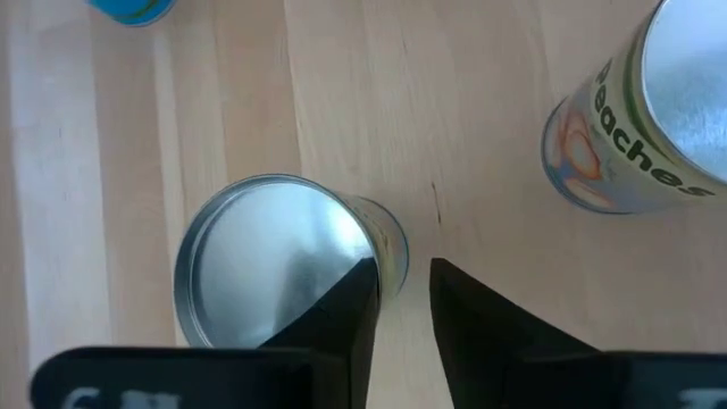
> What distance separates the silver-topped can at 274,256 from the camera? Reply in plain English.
I'd estimate 11.3 centimeters.
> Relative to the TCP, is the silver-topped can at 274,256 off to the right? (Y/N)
N
